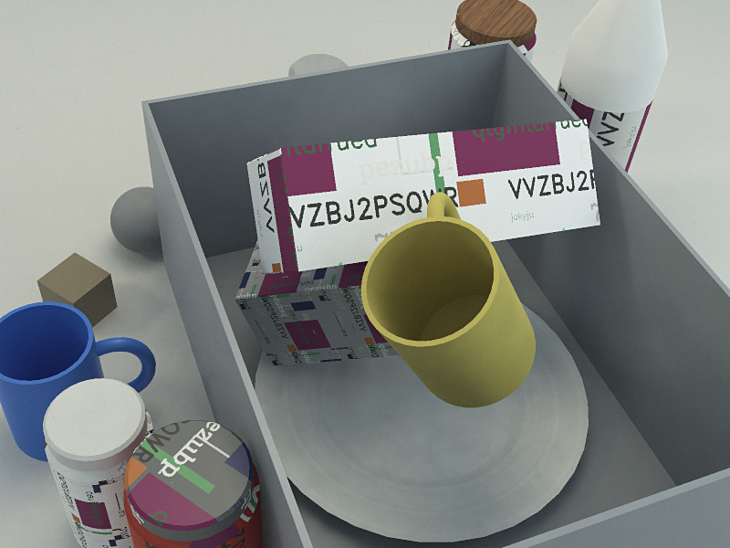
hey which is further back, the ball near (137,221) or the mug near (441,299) ball
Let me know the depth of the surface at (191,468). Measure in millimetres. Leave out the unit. 487
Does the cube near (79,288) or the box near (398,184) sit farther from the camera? cube
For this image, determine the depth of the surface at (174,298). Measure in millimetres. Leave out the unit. 750
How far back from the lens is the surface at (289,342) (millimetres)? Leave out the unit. 660
